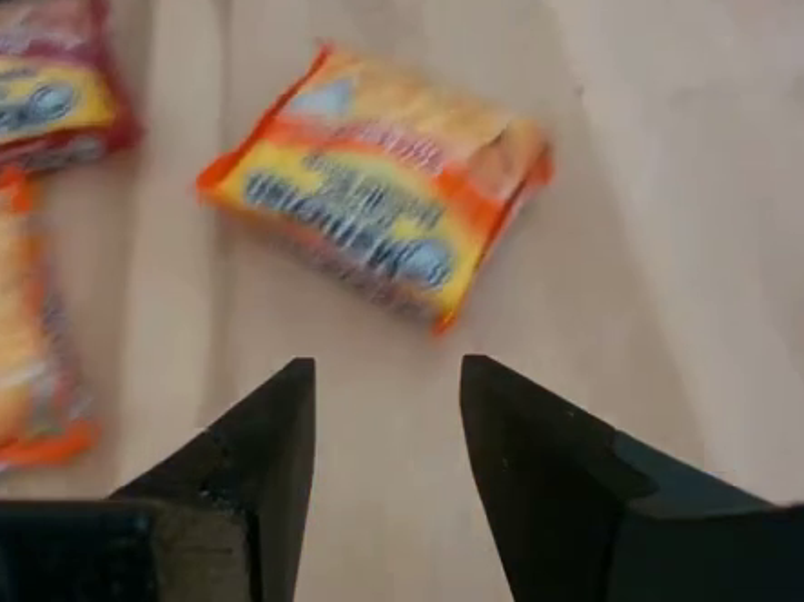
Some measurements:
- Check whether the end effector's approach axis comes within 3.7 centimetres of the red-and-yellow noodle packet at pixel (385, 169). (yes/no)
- Yes.
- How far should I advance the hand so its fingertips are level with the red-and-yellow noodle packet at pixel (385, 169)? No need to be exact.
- 16 centimetres.
